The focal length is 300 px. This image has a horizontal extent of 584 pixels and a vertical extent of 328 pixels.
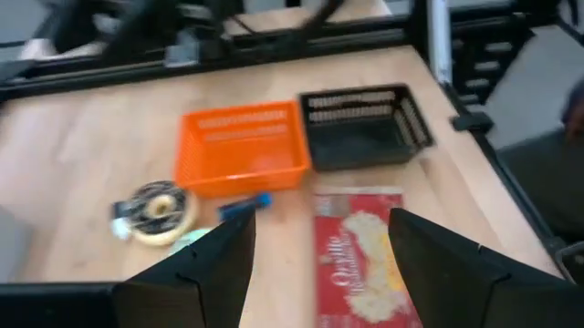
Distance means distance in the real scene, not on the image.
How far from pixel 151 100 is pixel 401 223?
0.48 m

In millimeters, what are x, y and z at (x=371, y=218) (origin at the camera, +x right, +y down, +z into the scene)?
(89, 59, 341)

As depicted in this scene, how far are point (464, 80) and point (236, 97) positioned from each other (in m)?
0.48

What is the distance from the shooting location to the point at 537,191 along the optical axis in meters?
0.36

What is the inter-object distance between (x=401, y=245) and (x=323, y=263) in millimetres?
232

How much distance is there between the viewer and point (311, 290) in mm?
311

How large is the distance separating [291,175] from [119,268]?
0.22 m

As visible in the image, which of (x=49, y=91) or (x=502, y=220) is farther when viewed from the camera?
(x=49, y=91)

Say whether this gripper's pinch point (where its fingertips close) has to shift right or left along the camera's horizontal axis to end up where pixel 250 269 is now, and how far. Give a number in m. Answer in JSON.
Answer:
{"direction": "left", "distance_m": 0.024}

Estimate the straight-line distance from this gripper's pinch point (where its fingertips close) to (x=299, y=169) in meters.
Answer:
0.22

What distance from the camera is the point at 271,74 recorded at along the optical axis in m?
0.51

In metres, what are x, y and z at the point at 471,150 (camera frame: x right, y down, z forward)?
(0.242, -0.022, 0.402)

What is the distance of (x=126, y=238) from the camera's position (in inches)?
13.76

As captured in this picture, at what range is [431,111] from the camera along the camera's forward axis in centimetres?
44.5

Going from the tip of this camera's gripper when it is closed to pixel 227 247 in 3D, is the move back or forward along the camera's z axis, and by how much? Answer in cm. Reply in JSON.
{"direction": "back", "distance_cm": 3.5}

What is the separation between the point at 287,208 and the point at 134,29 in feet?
0.80

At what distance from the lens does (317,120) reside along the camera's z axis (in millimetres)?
427

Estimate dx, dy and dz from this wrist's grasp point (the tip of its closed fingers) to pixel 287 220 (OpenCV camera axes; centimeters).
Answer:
(-1.8, 4.5, 24.6)

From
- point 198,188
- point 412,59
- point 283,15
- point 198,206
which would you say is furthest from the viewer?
point 283,15

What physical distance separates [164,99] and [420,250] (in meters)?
0.48

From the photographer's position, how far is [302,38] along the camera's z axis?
50.5 centimetres

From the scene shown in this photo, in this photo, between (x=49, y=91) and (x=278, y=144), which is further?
(x=49, y=91)

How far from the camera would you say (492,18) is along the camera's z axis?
1.795ft

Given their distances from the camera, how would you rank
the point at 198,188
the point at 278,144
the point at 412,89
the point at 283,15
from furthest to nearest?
the point at 283,15 → the point at 412,89 → the point at 278,144 → the point at 198,188

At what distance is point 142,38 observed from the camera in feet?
0.88

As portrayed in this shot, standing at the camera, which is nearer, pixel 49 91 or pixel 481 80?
pixel 49 91

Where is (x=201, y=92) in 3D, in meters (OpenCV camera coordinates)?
(-0.154, -0.123, 0.487)
